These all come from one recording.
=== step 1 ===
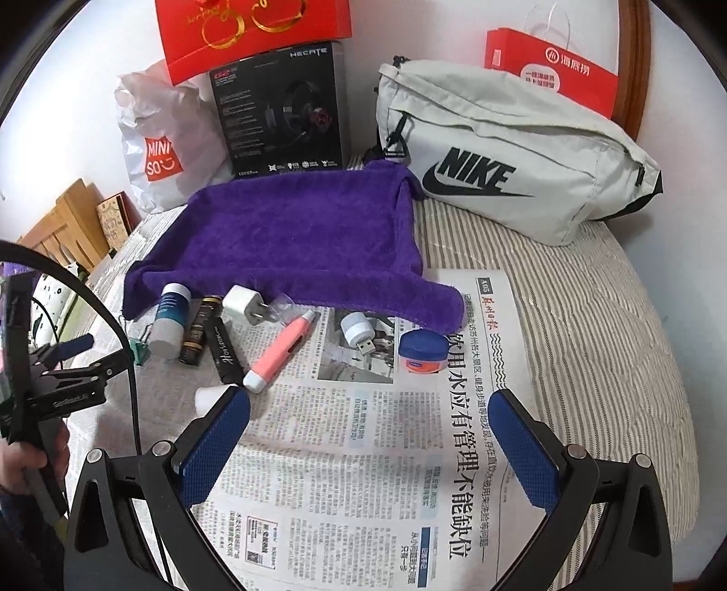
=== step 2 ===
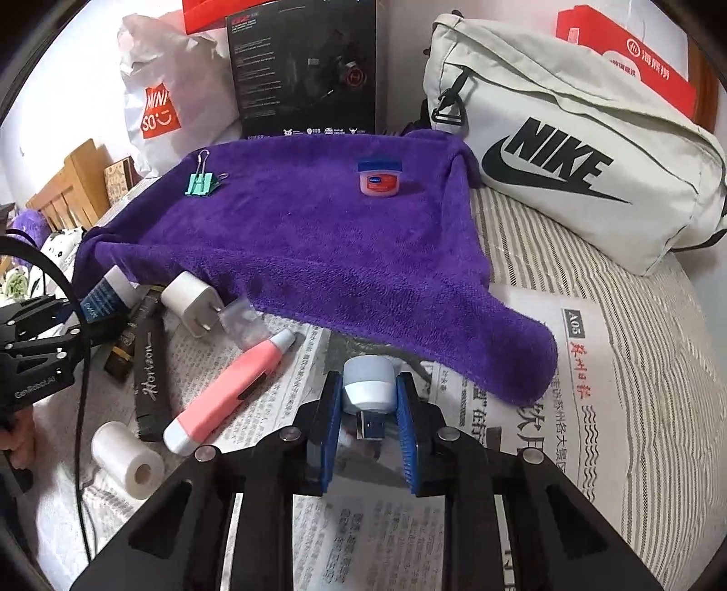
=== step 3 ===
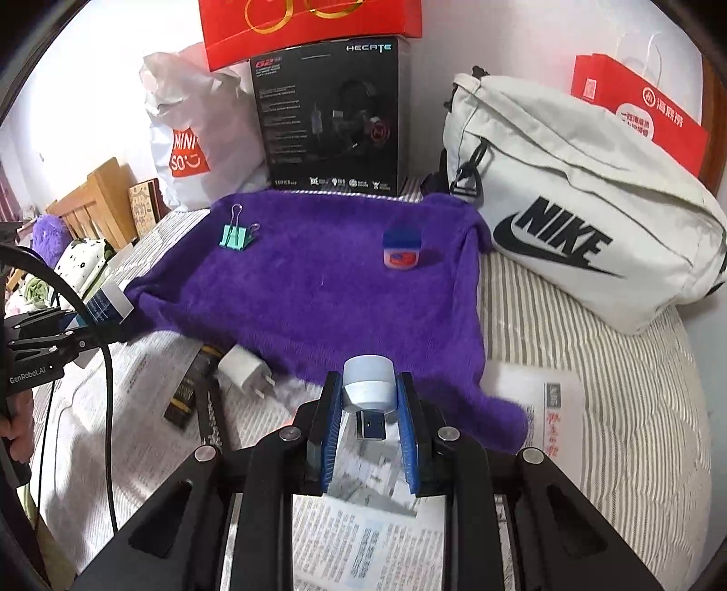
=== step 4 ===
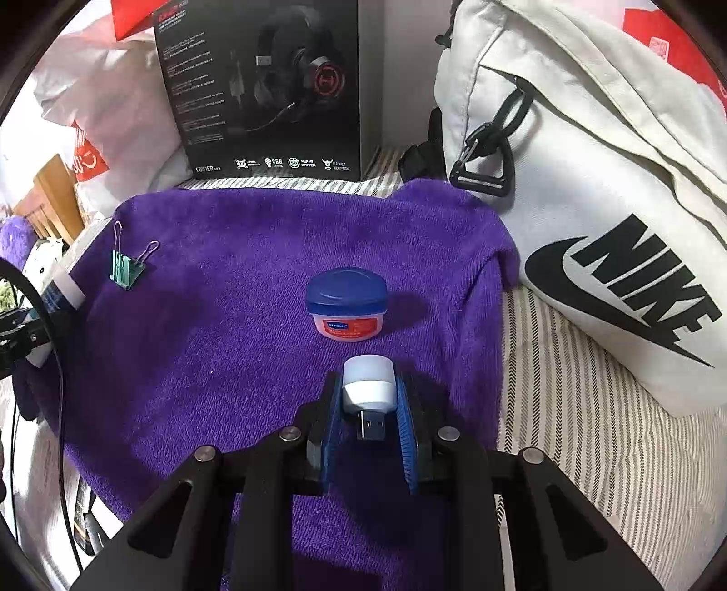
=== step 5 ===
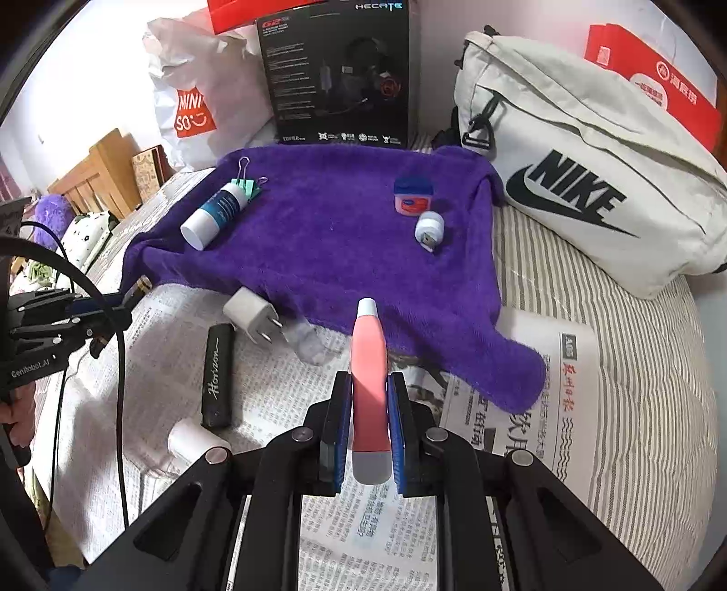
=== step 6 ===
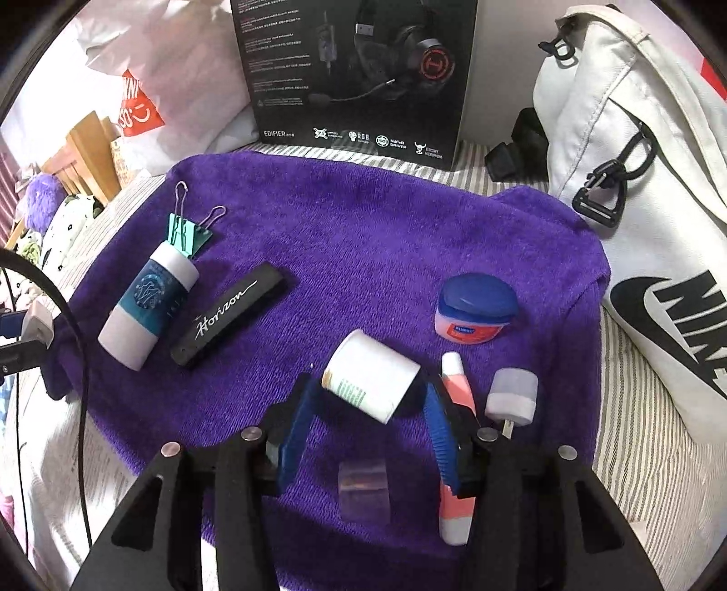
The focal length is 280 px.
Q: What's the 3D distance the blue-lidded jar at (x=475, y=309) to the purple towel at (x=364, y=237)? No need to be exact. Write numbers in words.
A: Nine centimetres
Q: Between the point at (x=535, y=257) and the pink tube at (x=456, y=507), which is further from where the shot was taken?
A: The point at (x=535, y=257)
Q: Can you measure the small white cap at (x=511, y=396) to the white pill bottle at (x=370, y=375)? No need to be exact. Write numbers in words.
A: Six centimetres
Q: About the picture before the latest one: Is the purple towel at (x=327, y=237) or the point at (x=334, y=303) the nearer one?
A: The point at (x=334, y=303)
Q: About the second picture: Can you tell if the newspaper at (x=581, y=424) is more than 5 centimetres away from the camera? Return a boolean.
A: True
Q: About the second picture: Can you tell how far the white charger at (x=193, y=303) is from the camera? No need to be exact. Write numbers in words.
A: Thirteen centimetres
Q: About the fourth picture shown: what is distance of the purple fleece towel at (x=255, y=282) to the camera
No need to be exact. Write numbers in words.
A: Sixteen centimetres
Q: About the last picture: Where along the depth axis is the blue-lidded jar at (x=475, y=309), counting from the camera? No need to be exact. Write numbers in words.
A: Eleven centimetres
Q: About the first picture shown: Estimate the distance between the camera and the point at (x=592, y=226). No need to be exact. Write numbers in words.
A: Thirty-four centimetres
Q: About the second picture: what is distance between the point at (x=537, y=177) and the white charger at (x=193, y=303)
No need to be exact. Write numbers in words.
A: Twenty-eight centimetres
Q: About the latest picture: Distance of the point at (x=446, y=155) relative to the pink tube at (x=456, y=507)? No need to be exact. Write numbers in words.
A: Twenty-five centimetres
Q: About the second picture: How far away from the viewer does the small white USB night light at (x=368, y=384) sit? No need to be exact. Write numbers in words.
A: Ten centimetres
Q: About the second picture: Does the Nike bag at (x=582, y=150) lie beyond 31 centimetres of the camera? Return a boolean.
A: False
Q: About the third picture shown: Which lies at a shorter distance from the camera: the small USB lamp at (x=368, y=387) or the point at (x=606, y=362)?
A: The small USB lamp at (x=368, y=387)
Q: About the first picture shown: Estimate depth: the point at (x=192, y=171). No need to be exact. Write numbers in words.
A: Thirty-seven centimetres
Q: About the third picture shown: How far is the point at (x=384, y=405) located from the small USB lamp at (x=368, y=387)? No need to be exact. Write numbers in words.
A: One centimetre
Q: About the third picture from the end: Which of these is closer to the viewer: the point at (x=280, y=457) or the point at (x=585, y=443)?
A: The point at (x=280, y=457)
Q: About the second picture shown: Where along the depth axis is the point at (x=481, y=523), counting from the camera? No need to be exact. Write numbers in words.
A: Four centimetres
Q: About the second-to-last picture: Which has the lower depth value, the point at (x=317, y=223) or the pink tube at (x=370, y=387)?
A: The pink tube at (x=370, y=387)
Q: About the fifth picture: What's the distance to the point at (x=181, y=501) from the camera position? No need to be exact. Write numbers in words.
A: Four centimetres
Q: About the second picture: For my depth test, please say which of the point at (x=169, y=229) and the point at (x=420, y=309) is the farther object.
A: The point at (x=169, y=229)
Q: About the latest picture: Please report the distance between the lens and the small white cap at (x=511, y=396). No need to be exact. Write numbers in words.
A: Ten centimetres
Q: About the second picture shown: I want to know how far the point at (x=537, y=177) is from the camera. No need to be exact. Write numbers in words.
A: Twenty centimetres
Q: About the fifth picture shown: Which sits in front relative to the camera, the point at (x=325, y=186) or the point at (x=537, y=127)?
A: The point at (x=537, y=127)
